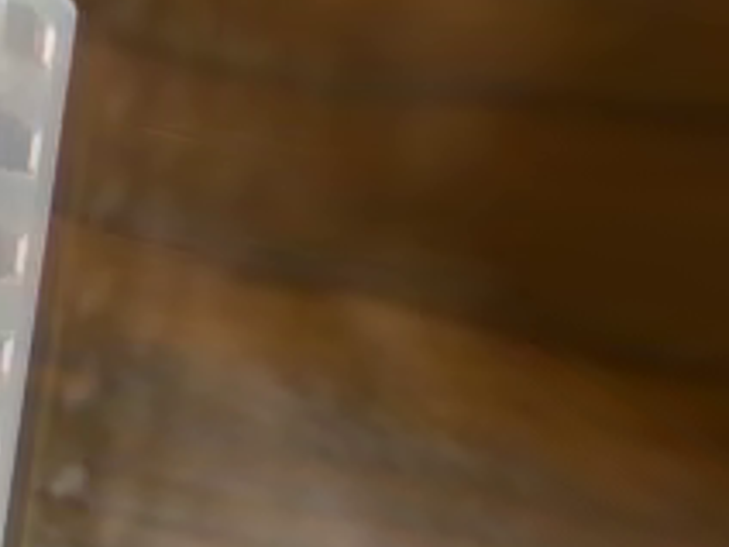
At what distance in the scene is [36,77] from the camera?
0.476ft

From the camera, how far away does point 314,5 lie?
0.153 m

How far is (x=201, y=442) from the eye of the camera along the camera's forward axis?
15.3 centimetres

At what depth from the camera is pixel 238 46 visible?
15.4cm

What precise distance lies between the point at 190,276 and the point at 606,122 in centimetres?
5.6

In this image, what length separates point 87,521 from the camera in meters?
0.154

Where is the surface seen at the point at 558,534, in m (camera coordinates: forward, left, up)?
(0.150, -0.023, -0.033)

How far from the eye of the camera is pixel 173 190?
0.154 meters

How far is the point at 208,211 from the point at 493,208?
0.122 feet

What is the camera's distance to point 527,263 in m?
0.151

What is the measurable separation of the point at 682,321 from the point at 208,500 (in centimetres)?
6.4

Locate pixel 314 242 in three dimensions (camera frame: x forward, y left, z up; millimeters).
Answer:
(153, 7, 4)

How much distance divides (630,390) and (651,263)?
0.62 inches

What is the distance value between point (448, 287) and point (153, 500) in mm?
49

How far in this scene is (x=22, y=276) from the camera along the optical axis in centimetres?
14.8

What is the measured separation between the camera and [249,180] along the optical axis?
153mm

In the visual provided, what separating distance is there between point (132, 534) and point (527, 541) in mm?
52

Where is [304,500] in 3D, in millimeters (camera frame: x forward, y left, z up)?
(152, 8, -30)
